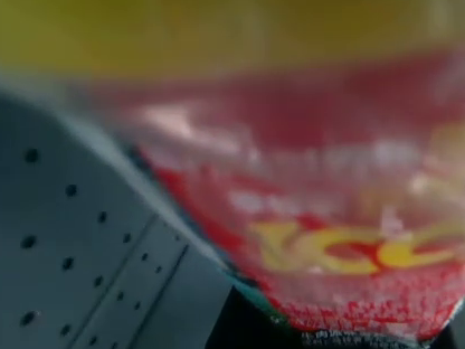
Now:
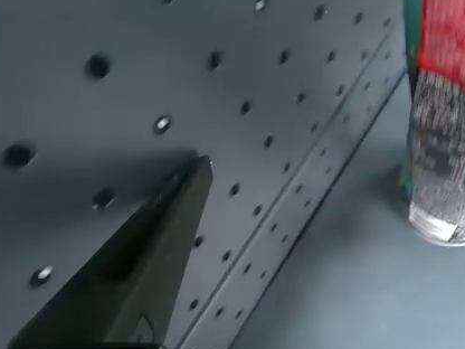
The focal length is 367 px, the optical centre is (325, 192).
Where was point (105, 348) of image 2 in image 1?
on the gripper
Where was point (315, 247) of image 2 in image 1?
[151, 348]
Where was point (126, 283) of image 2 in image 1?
on the gripper
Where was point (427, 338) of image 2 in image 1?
out of view
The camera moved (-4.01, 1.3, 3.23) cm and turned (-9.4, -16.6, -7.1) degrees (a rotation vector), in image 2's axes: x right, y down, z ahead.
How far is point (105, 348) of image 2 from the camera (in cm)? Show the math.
Match in image 1: it moves with the camera, so can't triangulate
Estimated depth ≈ 6.2 cm
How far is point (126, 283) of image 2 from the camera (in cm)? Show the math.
Match in image 1: it moves with the camera, so can't triangulate
Estimated depth ≈ 7.7 cm
